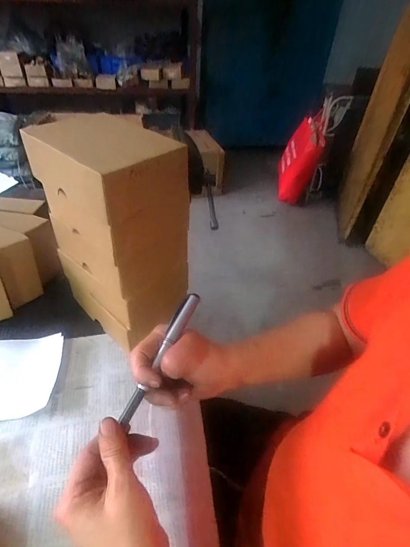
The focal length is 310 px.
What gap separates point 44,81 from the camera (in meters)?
1.818

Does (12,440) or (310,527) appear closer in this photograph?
(310,527)

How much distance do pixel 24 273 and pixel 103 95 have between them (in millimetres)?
2016

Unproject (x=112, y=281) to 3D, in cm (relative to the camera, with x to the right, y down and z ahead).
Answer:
(-11.6, 1.0, 39.0)

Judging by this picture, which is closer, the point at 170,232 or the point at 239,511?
the point at 170,232

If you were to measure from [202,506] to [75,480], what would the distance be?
0.168m

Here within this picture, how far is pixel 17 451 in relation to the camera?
1.196 feet

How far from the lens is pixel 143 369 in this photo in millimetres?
284

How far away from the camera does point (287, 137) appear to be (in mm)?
2619

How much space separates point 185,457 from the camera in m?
0.373

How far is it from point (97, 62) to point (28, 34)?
388mm

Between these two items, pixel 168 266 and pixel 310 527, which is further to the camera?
pixel 168 266

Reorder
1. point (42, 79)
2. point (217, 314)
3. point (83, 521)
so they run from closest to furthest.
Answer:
point (83, 521) < point (217, 314) < point (42, 79)

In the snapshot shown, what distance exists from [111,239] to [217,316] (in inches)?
42.17

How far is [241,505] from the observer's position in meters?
0.467

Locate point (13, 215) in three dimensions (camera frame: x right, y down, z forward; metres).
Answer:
(-0.318, -0.096, 0.519)

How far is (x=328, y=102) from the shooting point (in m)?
1.909

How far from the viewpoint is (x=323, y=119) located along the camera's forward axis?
1.875 metres

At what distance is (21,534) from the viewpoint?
0.309 m

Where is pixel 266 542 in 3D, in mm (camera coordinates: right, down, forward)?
(66, 289, 336)

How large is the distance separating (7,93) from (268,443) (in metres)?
2.278

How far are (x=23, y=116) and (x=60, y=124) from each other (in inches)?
82.79

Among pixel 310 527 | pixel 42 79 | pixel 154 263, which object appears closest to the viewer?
pixel 310 527
